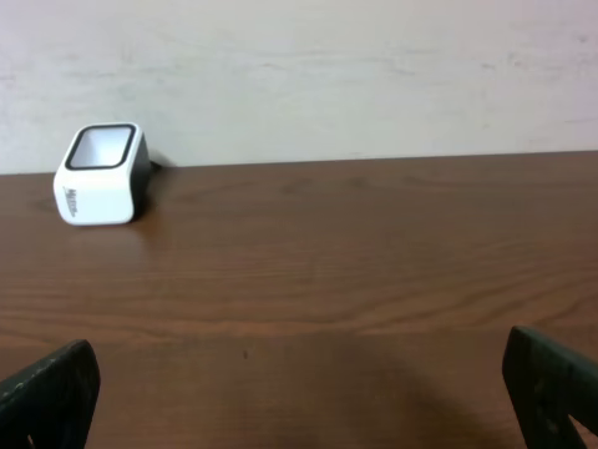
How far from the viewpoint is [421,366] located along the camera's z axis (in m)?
0.290

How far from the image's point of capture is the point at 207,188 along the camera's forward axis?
54.1 cm

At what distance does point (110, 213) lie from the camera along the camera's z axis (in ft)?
1.498

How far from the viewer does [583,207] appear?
1.545 feet

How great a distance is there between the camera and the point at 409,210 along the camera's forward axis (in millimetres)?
477

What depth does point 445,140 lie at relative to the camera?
577 millimetres

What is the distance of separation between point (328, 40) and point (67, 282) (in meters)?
0.406

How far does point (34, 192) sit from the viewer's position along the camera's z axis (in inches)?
21.63

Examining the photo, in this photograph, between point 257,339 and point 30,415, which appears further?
point 257,339

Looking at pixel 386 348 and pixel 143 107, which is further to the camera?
pixel 143 107

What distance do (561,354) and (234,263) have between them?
340mm

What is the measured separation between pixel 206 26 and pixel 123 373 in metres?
0.411

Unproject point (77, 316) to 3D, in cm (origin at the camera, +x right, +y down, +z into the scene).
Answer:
(-19.0, 7.9, 34.2)

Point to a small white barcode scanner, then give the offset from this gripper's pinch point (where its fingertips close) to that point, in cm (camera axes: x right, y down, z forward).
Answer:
(100, 175), offset (-21.8, -8.9, 34.6)

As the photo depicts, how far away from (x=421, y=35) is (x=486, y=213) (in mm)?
235

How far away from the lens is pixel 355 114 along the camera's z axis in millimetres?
556

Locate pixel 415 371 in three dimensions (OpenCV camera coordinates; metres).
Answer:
(0.082, 0.104, 0.287)

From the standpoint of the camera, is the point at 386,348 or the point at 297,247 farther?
the point at 297,247
